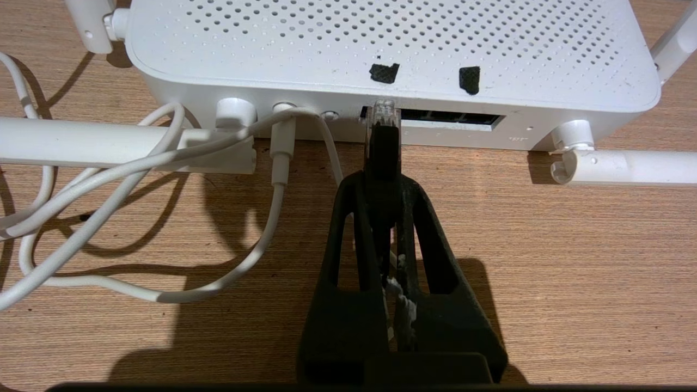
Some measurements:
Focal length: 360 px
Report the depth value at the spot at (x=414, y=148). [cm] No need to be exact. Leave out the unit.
15
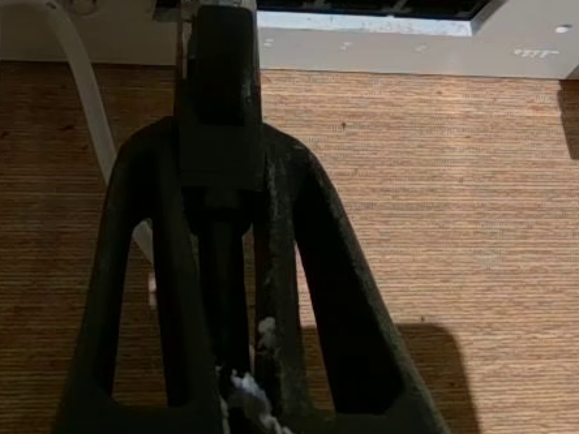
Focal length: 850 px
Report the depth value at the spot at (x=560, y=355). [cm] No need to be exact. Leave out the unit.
15
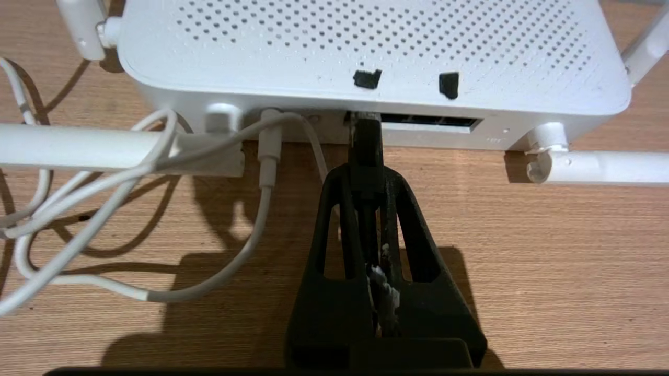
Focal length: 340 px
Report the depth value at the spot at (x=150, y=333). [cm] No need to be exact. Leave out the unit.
12
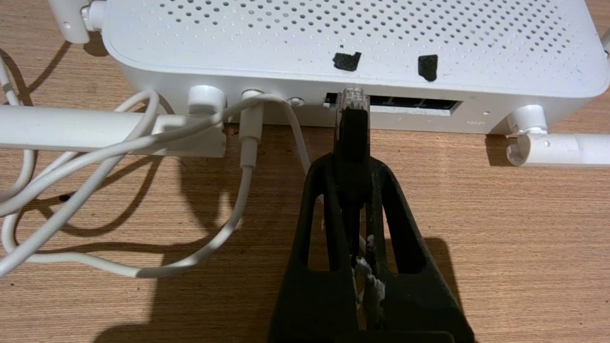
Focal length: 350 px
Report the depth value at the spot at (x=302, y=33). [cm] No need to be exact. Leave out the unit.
13
